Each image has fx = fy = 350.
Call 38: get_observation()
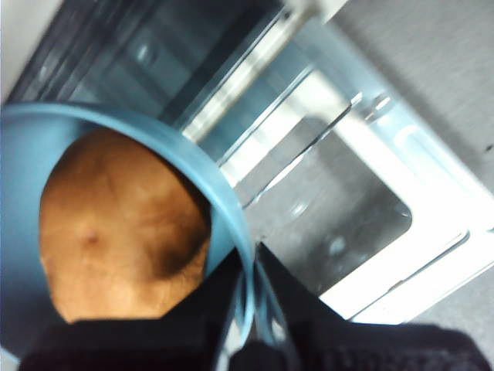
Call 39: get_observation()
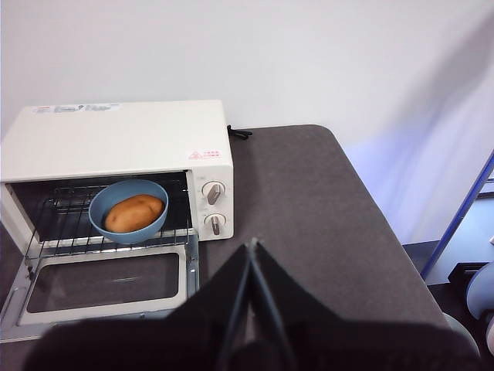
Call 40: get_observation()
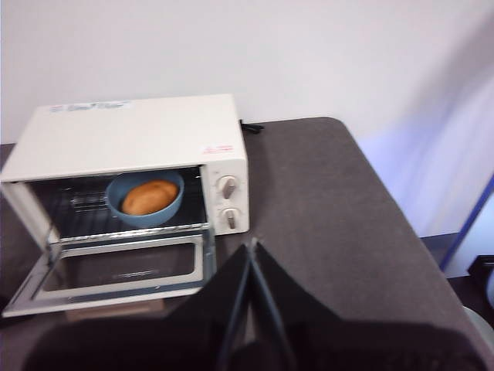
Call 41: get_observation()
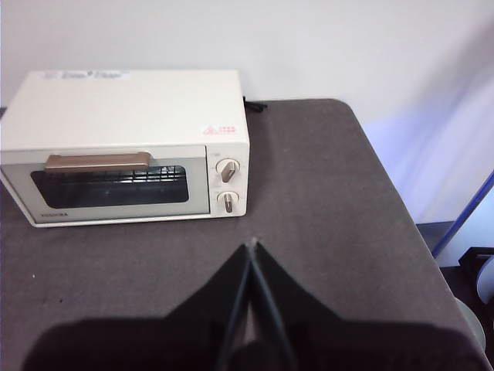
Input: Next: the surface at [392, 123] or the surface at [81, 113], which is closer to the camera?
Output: surface at [81, 113]
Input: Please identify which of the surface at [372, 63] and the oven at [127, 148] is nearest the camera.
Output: oven at [127, 148]
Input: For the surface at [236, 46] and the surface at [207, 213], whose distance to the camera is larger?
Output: surface at [236, 46]
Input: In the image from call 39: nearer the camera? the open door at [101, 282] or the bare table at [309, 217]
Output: open door
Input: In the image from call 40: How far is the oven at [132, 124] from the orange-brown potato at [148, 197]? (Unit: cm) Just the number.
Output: 12.8
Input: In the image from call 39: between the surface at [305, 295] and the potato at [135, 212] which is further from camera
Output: potato at [135, 212]
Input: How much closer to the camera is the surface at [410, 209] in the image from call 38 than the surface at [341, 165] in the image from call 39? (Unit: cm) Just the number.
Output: 67.9
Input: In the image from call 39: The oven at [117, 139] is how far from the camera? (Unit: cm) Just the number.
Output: 56.3
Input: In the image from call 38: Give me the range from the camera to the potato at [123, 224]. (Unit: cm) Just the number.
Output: 11.4
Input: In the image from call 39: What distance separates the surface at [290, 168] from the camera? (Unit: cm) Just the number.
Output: 85.7
